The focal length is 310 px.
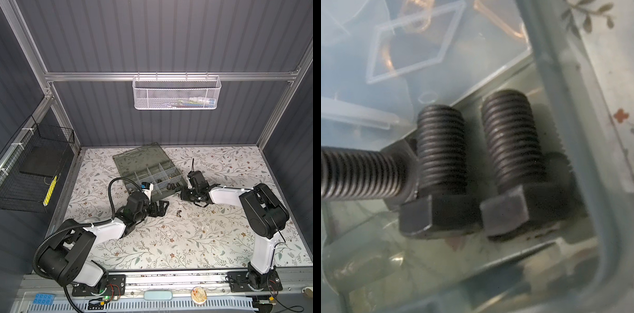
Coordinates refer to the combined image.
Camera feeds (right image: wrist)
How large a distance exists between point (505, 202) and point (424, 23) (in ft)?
0.145

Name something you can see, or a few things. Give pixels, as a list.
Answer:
- organizer case (563, 99)

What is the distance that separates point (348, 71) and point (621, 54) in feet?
0.246

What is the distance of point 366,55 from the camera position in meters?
0.088

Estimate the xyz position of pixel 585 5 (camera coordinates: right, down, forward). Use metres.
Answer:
(0.035, -0.045, 0.095)

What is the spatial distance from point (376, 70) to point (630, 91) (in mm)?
70

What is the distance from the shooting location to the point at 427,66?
9.7cm

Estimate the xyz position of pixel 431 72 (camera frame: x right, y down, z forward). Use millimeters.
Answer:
(-12, -23, 100)

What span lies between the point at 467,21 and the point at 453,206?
0.048 meters

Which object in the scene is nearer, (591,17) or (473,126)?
(591,17)

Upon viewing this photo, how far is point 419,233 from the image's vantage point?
0.317 ft

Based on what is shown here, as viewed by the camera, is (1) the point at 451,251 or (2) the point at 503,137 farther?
(1) the point at 451,251

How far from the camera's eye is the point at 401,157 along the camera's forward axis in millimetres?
121

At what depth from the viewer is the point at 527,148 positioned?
87 mm

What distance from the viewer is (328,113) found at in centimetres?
10.8

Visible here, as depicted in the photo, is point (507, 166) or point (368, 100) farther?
point (368, 100)

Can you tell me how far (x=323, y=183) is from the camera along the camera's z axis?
0.334 ft

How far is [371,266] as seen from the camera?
152 millimetres
